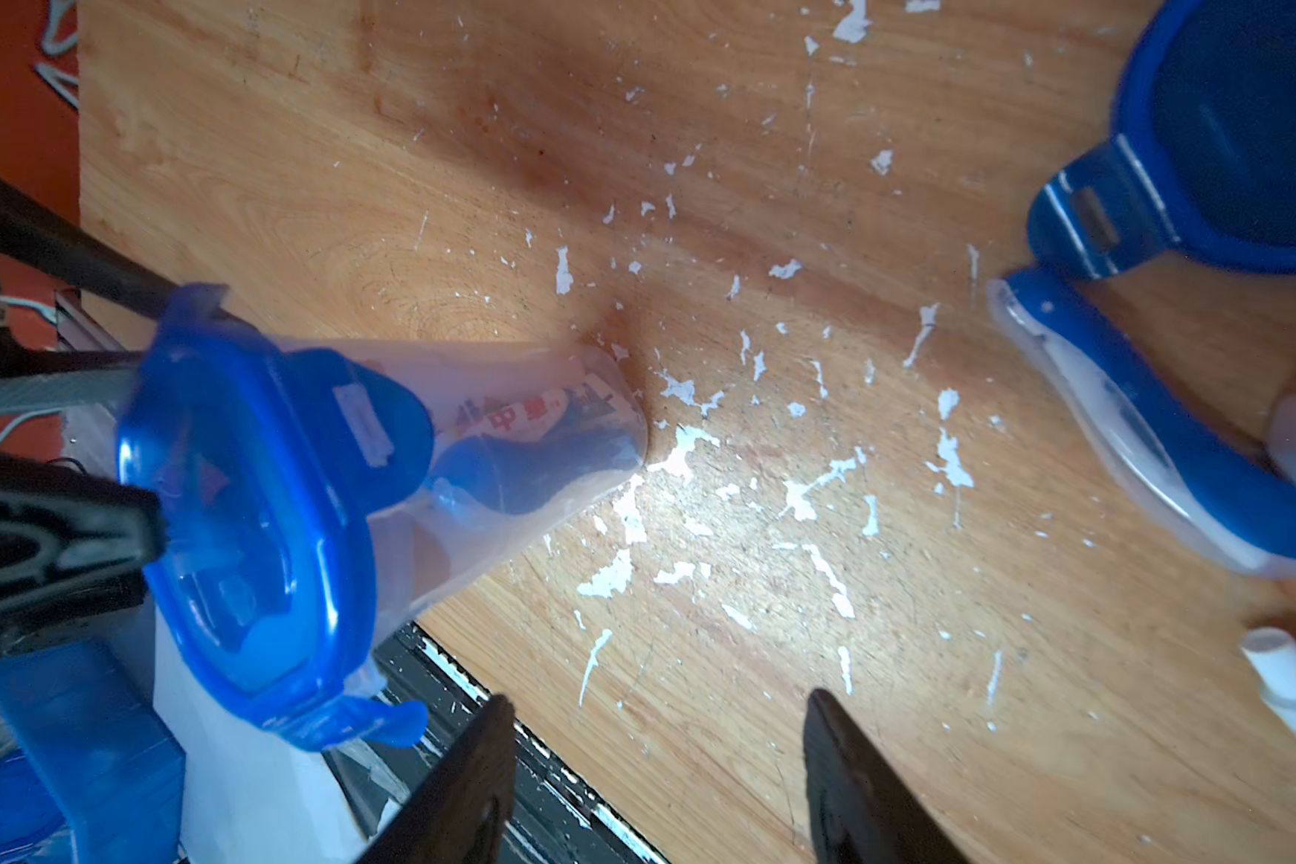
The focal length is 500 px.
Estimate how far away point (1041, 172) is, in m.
0.154
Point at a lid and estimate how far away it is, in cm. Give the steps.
Pixel: (272, 444)
Opposite edges: (268, 729), (277, 347)
Size in pixels = sqrt((277 - 268)**2 + (729 - 347)**2) = 382 px
Real size ~ 7.7 cm
Depth = focal length * real size / size in pixels = 500 * 7.7 / 382 = 10.1 cm
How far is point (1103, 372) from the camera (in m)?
0.144
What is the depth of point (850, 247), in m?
0.180
